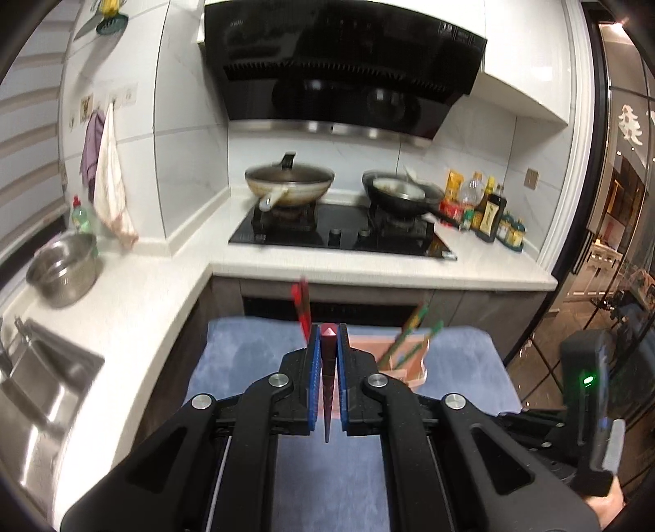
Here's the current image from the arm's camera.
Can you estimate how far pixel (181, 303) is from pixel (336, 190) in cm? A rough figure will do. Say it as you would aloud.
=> eighty-seven centimetres
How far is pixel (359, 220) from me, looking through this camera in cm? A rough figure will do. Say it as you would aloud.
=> ninety-eight centimetres
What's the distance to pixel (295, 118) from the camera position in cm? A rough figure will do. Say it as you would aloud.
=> ninety centimetres
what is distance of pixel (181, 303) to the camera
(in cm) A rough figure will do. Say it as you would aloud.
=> fifty centimetres
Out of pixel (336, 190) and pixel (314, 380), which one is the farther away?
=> pixel (336, 190)
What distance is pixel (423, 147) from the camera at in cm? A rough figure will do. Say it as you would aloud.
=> one hundred four centimetres
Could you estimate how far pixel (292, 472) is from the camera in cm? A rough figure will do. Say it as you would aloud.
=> twenty-nine centimetres
